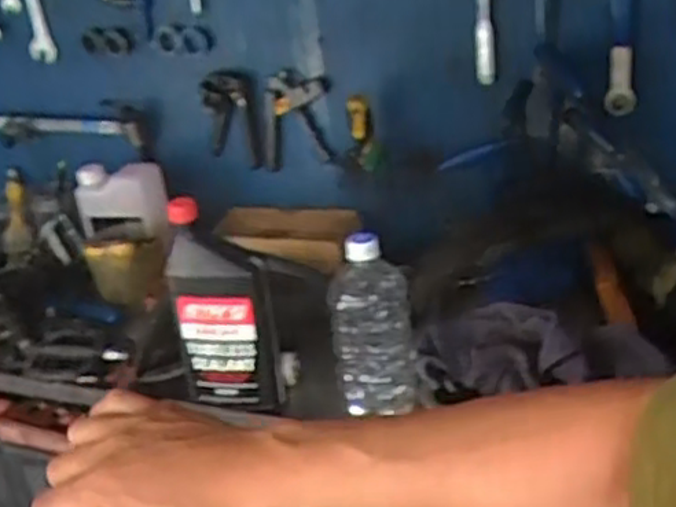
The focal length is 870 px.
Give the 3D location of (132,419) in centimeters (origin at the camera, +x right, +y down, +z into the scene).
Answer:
(-12.2, 9.9, 51.7)

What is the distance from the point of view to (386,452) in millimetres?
472

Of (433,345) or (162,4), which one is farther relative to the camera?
(162,4)

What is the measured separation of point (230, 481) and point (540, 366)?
42.7 centimetres

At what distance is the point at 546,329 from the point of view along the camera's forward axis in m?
0.855

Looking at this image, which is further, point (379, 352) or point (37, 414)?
point (37, 414)

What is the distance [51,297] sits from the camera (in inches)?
47.28

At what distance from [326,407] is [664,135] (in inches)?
20.75

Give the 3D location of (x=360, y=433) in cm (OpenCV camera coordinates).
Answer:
(1.3, 10.0, 48.1)

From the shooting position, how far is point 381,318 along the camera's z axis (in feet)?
2.993

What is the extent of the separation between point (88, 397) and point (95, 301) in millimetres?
179

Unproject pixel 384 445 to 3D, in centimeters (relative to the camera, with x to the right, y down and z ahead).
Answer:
(2.5, 10.6, 47.4)

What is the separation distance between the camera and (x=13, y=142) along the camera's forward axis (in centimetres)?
143.3

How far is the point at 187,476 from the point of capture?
0.473m

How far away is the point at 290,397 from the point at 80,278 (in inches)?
14.85

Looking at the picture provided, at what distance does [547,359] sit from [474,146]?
1.207 ft

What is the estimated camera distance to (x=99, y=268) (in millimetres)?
1241

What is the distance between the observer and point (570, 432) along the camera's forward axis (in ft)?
1.443

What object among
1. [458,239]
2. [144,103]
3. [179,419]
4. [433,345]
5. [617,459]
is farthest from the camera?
[144,103]

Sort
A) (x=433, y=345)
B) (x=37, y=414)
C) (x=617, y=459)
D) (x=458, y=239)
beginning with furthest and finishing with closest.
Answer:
(x=37, y=414) > (x=458, y=239) > (x=433, y=345) > (x=617, y=459)

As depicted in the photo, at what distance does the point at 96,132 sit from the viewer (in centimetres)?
134.8

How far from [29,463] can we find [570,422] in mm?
932
